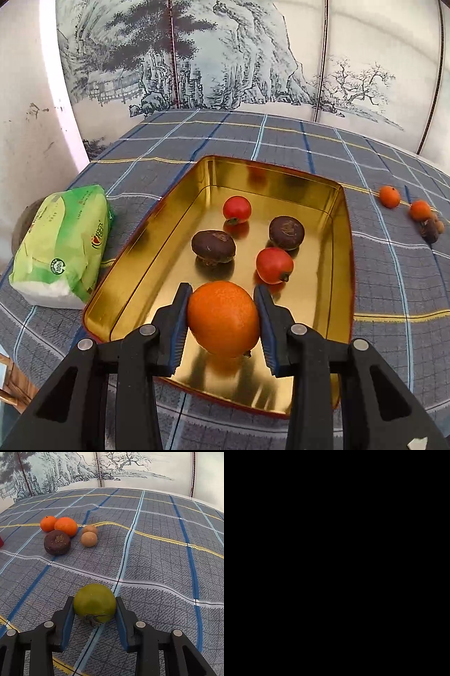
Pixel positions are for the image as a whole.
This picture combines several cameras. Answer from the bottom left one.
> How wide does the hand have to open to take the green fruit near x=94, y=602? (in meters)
0.037 m
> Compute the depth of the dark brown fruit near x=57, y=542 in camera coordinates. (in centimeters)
18.5 cm
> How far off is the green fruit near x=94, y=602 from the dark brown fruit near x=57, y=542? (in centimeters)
12.0 cm
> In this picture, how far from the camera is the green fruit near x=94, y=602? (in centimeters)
10.0 cm
